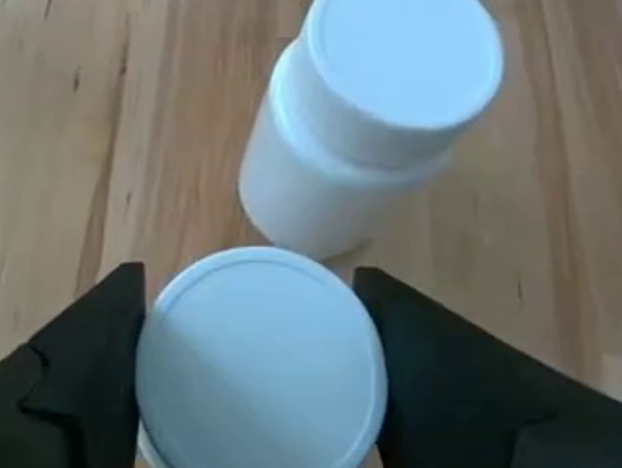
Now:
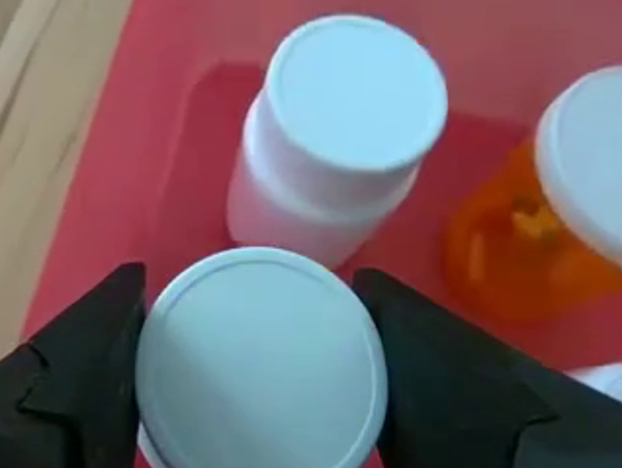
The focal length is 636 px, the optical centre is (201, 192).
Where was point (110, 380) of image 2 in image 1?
on the gripper
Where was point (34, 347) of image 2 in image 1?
on the gripper
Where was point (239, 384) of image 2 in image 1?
moved
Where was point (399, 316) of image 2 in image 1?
on the gripper
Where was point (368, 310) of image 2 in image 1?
on the gripper
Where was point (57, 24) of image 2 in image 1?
out of view
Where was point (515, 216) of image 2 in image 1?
out of view
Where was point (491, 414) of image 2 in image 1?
on the gripper
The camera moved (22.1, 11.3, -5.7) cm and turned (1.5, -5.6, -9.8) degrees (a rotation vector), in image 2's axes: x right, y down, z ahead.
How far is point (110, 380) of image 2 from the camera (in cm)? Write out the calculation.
In image 1: it moves with the camera, so can't triangulate
Estimated depth ≈ 7.5 cm
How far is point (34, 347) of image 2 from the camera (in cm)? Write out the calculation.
In image 1: it moves with the camera, so can't triangulate
Estimated depth ≈ 7.3 cm
